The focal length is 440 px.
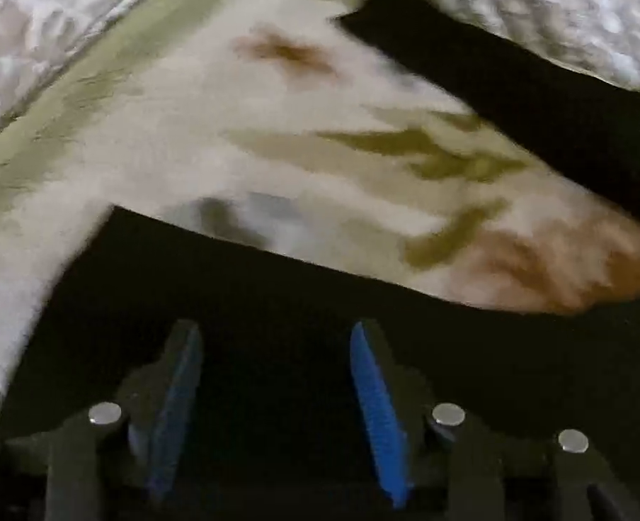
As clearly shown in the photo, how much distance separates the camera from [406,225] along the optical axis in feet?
0.62

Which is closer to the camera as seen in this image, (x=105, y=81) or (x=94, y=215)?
(x=94, y=215)

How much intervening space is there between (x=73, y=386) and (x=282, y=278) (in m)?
0.08

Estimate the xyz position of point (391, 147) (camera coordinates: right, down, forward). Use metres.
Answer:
(0.037, -0.056, 0.215)

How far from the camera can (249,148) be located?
185 millimetres

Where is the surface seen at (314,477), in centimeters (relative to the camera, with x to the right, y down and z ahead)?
(0.0, 6.5, 12.0)

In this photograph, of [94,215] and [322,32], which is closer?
[94,215]

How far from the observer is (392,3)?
0.30 metres

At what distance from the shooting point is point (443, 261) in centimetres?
18.7

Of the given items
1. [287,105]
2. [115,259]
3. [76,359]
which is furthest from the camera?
[287,105]

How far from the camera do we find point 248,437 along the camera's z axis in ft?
0.40

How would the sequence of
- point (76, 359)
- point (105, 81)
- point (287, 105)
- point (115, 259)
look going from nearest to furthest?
point (76, 359), point (115, 259), point (105, 81), point (287, 105)

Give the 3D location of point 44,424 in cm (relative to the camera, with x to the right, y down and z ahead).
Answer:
(-7.9, 5.1, 10.4)

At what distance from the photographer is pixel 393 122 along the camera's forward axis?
22.7 cm

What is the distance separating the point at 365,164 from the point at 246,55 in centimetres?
9.5

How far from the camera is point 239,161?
179mm

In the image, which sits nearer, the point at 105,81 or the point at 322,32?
the point at 105,81

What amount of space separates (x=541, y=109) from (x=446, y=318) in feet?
0.62

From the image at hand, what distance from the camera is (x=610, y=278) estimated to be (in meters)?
0.20

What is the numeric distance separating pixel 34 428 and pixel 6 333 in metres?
0.03

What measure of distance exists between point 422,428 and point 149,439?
5.0 centimetres

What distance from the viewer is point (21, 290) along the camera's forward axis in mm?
123

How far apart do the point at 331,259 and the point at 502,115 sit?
177 millimetres
